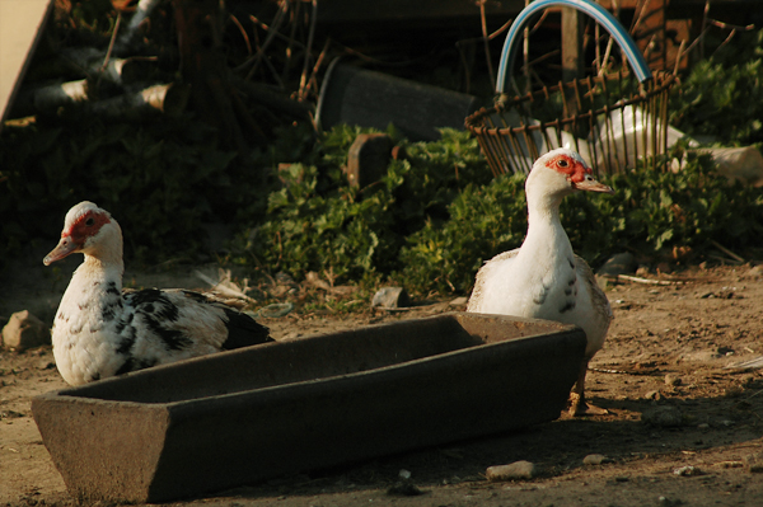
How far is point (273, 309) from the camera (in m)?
11.289
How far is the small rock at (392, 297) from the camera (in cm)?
1114.8
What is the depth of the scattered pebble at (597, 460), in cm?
594.1
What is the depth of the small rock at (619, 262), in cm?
1156.2
